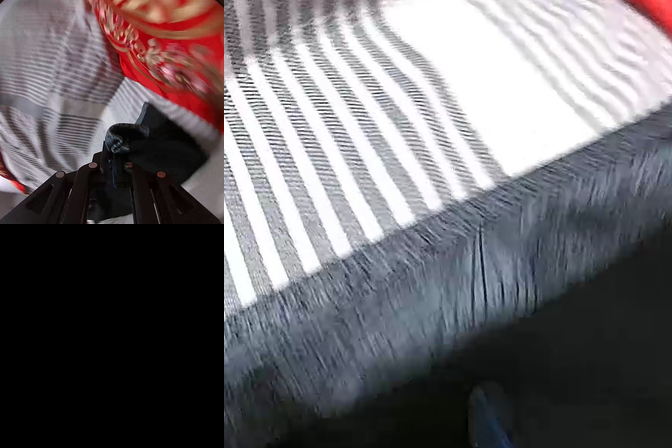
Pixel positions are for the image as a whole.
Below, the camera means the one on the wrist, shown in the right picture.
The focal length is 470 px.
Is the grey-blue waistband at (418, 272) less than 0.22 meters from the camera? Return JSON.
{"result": true}
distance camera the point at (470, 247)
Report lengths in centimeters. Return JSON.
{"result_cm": 15.7}
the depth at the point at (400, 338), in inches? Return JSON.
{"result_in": 5.5}
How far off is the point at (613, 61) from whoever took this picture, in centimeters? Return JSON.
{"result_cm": 21.8}
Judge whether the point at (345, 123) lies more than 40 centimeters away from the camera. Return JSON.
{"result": false}
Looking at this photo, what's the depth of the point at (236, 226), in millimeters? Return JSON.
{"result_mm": 150}
